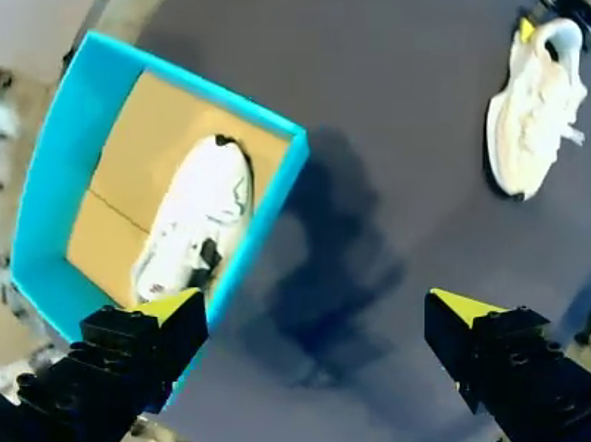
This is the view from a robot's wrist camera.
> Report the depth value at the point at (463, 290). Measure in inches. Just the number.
16.3
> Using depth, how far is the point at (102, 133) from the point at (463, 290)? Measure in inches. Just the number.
23.3
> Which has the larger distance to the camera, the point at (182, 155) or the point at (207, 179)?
point at (182, 155)
